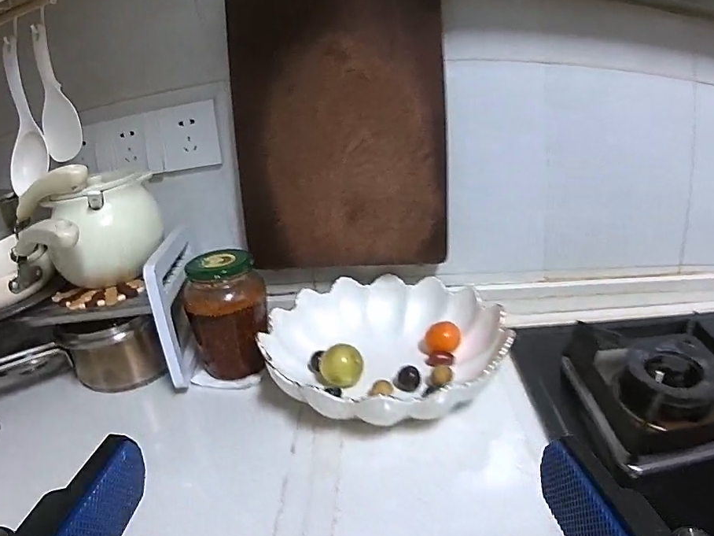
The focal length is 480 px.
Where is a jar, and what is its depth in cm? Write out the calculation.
Location: (222, 300)
Endpoints: (187, 314), (266, 314)
Apparent size = 266 - 187 = 79 px
Actual size ≈ 9.4 cm
Depth = focal length × actual size / apparent size = 480 × 9.4 / 79 = 57.1 cm
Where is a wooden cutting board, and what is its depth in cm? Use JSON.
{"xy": [336, 79], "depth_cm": 54.5}
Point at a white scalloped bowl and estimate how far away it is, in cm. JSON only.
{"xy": [384, 317], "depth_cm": 65.3}
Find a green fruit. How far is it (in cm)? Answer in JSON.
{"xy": [340, 367], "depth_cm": 52.3}
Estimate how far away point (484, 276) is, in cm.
67.5
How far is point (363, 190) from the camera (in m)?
0.600
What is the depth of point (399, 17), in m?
0.507
